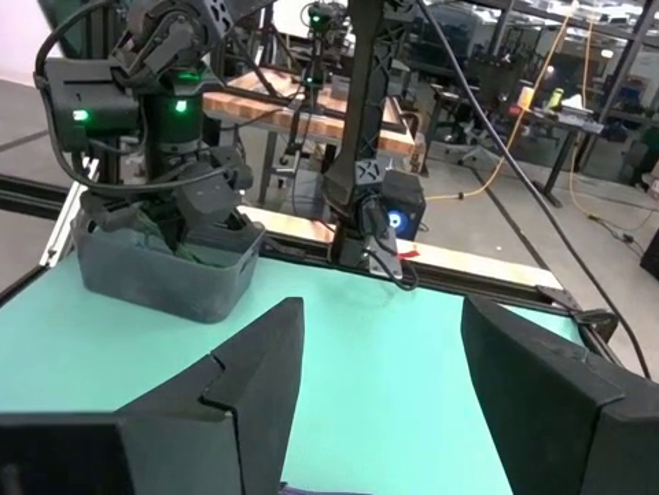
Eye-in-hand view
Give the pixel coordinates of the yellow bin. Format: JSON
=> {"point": null}
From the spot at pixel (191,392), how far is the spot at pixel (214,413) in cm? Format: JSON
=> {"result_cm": 0.7}
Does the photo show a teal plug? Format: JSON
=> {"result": false}
